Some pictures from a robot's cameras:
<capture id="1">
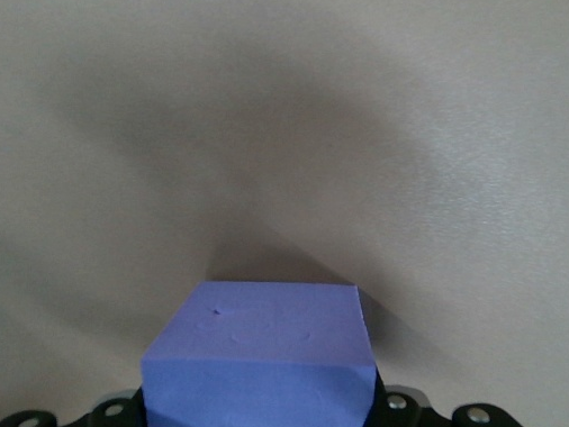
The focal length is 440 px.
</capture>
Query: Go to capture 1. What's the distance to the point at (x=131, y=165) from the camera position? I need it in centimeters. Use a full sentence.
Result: The camera is separated from the point at (x=131, y=165) by 15.9 cm.
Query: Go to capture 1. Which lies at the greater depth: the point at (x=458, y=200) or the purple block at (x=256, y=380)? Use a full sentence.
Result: From the camera's viewpoint, the farther of the point at (x=458, y=200) and the purple block at (x=256, y=380) is the point at (x=458, y=200).
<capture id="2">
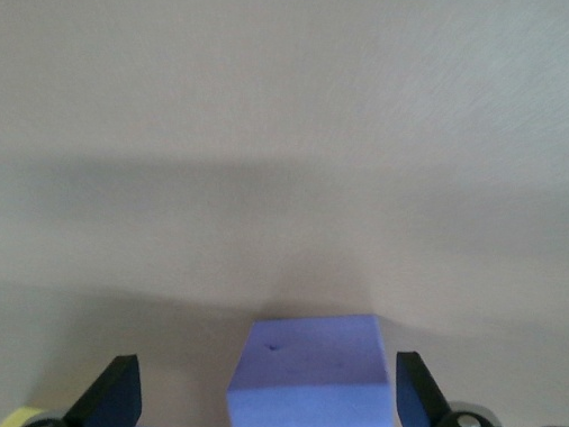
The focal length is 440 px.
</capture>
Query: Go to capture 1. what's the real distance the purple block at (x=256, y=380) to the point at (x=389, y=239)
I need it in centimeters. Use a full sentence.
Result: Taking depth into account, the purple block at (x=256, y=380) and the point at (x=389, y=239) are 7.0 cm apart.
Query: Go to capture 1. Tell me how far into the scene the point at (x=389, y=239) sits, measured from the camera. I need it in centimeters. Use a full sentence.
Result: The image puts the point at (x=389, y=239) at a depth of 15.3 cm.
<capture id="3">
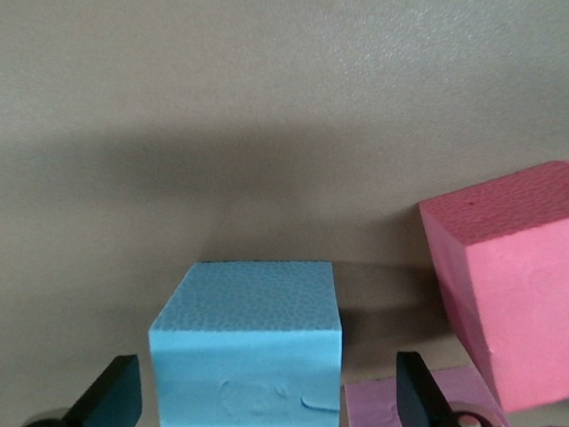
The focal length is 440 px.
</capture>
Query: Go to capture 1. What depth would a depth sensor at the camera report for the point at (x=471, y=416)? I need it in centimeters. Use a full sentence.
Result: Looking through the camera, the point at (x=471, y=416) is about 10.5 cm away.
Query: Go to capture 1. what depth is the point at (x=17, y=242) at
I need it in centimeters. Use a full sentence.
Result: The distance between the lens and the point at (x=17, y=242) is 17.2 cm.
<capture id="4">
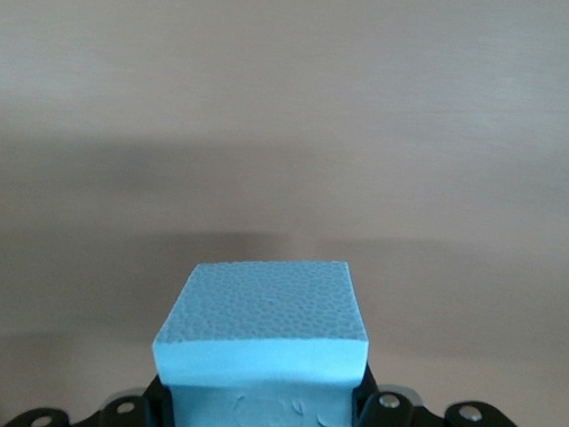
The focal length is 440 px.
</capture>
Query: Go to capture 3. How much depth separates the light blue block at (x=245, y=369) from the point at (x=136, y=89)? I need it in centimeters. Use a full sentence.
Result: The extra depth of the point at (x=136, y=89) over the light blue block at (x=245, y=369) is 3.7 cm.
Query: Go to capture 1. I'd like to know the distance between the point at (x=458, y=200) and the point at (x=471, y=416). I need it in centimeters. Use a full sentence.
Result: Between the point at (x=458, y=200) and the point at (x=471, y=416), the distance is 7.0 cm.
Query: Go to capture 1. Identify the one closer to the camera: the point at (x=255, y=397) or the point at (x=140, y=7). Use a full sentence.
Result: In the comparison between the point at (x=255, y=397) and the point at (x=140, y=7), the closer to the camera is the point at (x=255, y=397).
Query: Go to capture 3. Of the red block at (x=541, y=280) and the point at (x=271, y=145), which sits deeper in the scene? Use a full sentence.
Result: Between the red block at (x=541, y=280) and the point at (x=271, y=145), the object deeper in the scene is the point at (x=271, y=145).
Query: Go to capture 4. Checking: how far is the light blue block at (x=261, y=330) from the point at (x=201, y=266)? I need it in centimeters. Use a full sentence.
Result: A straight line from the light blue block at (x=261, y=330) to the point at (x=201, y=266) would be 5.0 cm long.
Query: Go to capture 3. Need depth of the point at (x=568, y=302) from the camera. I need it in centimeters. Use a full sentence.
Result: Along the camera's viewing axis, the point at (x=568, y=302) is 12.5 cm out.
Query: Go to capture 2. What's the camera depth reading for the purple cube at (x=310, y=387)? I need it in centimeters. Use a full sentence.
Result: The camera is separated from the purple cube at (x=310, y=387) by 15.3 cm.
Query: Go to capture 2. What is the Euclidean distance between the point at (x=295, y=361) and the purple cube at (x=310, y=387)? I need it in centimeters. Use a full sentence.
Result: The distance from the point at (x=295, y=361) to the purple cube at (x=310, y=387) is 2.0 cm.
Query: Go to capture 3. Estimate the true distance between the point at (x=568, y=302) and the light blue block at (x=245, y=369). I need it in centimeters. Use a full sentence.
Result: The point at (x=568, y=302) and the light blue block at (x=245, y=369) sit about 9.7 cm from each other.
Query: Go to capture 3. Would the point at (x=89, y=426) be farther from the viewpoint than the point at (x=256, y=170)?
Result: No.
